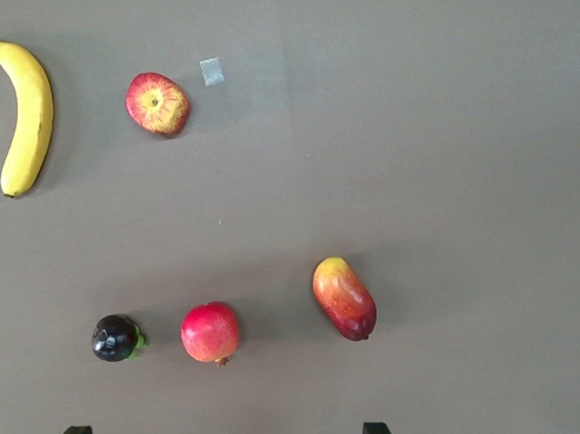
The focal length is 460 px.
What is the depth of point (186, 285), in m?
0.64
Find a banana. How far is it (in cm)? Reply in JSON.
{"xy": [27, 117], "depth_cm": 55.4}
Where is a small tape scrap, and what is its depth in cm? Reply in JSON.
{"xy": [211, 72], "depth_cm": 57.3}
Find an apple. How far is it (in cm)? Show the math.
Position in the image: (157, 104)
Endpoints: (127, 89), (185, 118)
Span in the image = √((185 − 127)² + (118 − 89)²) = 65 px
True span ≈ 7.3 cm
Depth = focal length × true span / span in the image = 460 × 7.3 / 65 = 51.7 cm
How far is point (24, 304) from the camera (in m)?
0.64
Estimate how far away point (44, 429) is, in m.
0.69
